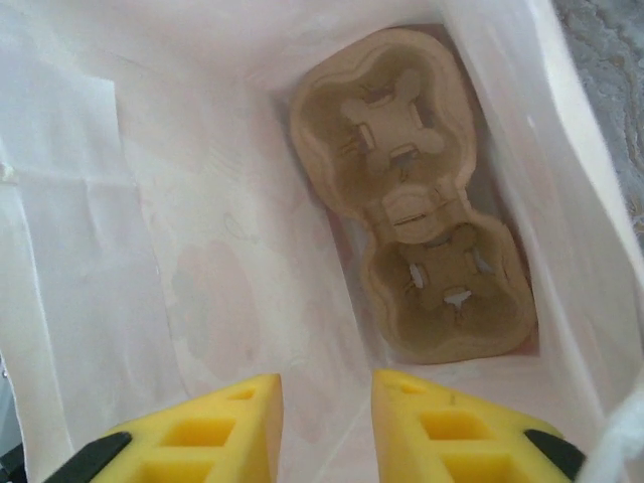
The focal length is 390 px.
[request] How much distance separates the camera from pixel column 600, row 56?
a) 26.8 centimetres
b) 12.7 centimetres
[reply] a)
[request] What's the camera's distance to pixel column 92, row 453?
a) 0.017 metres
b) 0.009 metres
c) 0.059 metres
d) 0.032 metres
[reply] c)
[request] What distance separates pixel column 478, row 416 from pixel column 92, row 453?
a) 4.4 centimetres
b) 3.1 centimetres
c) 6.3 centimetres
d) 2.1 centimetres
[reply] c)
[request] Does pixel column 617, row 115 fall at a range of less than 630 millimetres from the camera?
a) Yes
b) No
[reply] a)
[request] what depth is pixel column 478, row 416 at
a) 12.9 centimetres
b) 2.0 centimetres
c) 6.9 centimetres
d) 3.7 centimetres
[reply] c)
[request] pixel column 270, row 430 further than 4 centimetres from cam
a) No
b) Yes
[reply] b)
